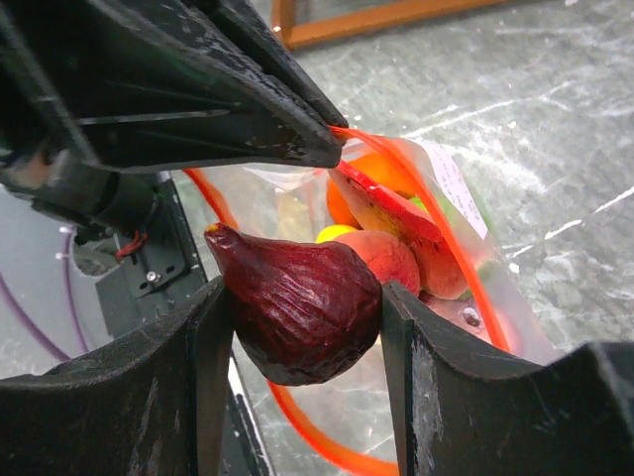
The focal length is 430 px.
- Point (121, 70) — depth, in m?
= 0.125
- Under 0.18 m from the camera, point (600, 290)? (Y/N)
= N
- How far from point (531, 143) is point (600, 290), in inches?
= 5.2
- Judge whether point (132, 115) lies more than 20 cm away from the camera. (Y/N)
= N
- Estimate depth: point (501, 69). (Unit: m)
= 0.392
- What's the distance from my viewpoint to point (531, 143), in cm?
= 36.4
